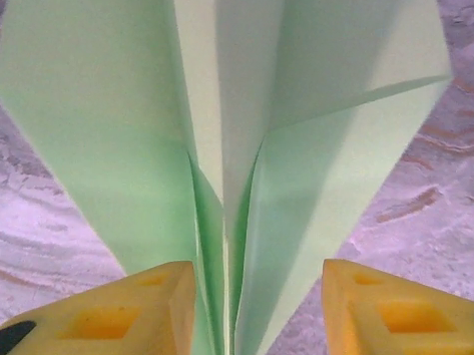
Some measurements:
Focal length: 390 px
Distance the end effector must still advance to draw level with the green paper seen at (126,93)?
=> 2.5cm.
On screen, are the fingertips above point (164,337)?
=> Yes.
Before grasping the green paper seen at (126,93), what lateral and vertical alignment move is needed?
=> 3.3cm to the left and 3.8cm up.
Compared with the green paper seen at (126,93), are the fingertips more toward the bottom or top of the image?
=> Bottom.
